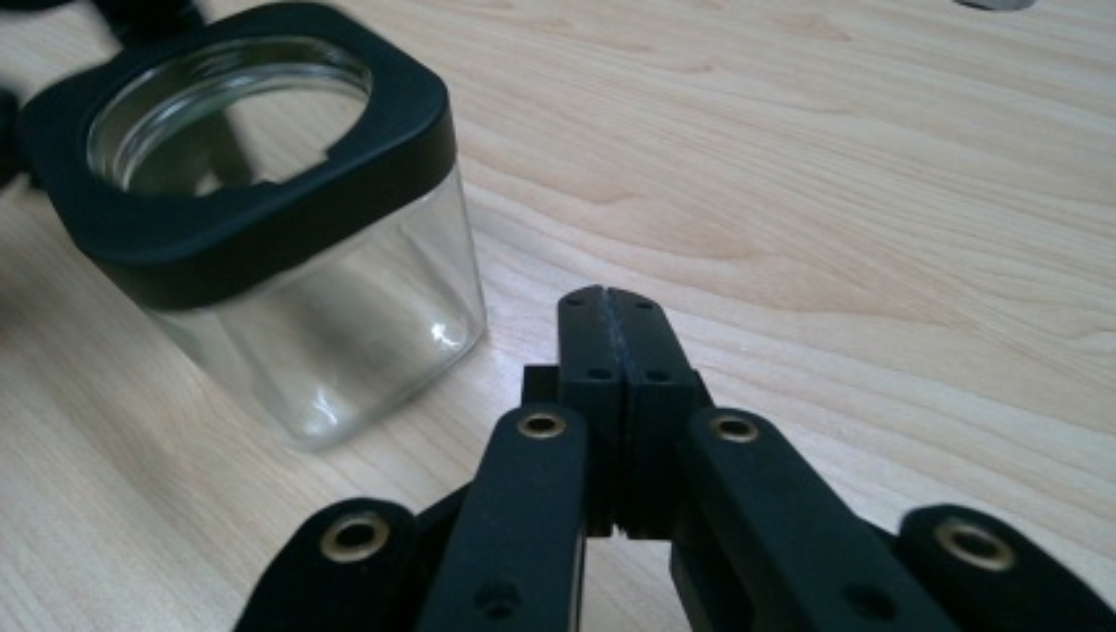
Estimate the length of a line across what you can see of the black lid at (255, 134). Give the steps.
True size ≈ 6.6 cm
Edges: (68, 228), (410, 58)
Apparent size = √((410 − 68)² + (228 − 58)²) = 382 px
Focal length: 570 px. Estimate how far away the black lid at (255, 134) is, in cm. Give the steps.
Distance = focal length × true size ÷ apparent size = 570 × 6.6 ÷ 382 = 9.8 cm
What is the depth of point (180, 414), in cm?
16.4
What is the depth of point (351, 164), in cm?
9.9
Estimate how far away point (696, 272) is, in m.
0.191
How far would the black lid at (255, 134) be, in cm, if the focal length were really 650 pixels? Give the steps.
Distance = focal length × true size ÷ apparent size = 650 × 6.6 ÷ 382 = 11.2 cm
